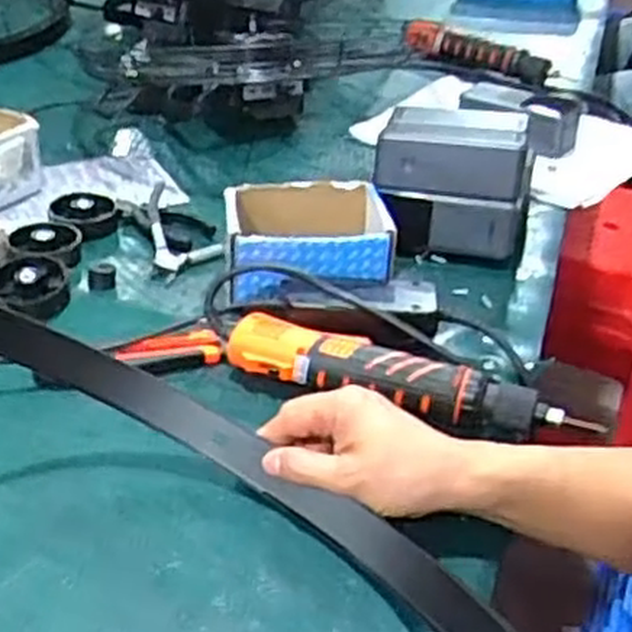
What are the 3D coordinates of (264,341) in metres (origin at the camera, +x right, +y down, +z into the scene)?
(-0.039, 0.019, 0.663)

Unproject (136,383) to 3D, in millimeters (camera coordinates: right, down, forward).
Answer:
(-120, 45, 588)

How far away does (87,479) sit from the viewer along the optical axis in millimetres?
591

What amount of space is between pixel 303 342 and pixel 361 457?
0.475 feet

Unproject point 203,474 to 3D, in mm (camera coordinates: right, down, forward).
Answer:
(-77, 108, 596)

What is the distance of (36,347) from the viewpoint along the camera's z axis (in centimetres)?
56.5

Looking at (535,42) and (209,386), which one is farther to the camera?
(535,42)

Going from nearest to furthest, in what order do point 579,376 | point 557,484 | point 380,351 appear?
point 557,484 → point 380,351 → point 579,376

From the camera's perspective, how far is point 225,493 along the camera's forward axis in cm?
58.2

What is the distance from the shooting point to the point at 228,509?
0.572 m

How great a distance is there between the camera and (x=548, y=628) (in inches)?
52.06

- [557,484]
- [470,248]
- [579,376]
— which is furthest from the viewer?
[579,376]

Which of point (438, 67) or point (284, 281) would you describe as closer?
point (284, 281)

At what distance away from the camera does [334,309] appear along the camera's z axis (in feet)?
2.261

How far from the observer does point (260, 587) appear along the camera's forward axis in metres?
0.523

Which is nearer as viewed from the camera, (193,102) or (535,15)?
(193,102)

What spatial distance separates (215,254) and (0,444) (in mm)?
284

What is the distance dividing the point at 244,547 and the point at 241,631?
0.197ft

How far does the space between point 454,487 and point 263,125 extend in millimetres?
628

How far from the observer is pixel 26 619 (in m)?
0.497

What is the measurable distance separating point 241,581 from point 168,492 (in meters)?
0.092

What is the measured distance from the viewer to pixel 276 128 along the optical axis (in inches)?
41.61
